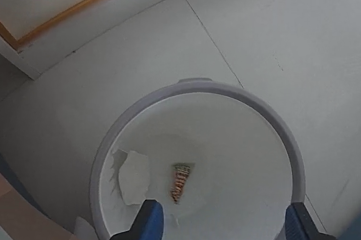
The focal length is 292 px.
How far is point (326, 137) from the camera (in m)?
0.570
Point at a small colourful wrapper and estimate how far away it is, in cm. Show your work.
Pixel: (181, 181)
Edge pixels: (178, 201), (183, 162)
Size in the image = √((183 - 178)² + (201 - 162)²) = 39 px
Actual size ≈ 6.1 cm
Depth = focal length × actual size / size in the image = 292 × 6.1 / 39 = 45.7 cm
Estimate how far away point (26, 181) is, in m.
0.402
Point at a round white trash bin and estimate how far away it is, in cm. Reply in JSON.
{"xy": [284, 142], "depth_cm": 27.9}
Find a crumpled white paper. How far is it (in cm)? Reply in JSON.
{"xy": [134, 176], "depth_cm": 41.4}
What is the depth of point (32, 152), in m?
0.406
